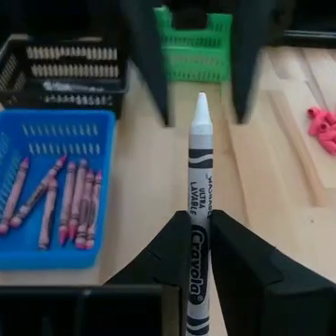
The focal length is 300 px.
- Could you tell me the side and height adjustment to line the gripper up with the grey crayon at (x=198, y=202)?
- 0.3 cm left, 1.0 cm up
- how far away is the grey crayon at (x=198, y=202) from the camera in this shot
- ~10.2 cm
